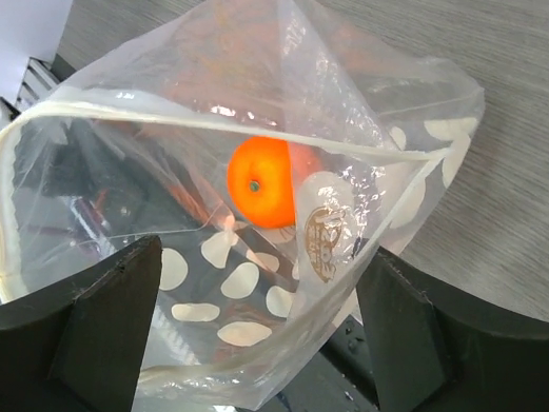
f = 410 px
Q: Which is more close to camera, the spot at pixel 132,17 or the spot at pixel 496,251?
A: The spot at pixel 496,251.
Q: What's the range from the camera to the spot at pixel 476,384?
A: 6.6cm.
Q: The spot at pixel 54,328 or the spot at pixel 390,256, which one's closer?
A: The spot at pixel 54,328.
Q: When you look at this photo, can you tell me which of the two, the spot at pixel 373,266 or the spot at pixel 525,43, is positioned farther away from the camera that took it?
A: The spot at pixel 525,43.
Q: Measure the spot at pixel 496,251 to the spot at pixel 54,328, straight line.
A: 26.2cm.
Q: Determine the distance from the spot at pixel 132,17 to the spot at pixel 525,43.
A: 44.1cm.
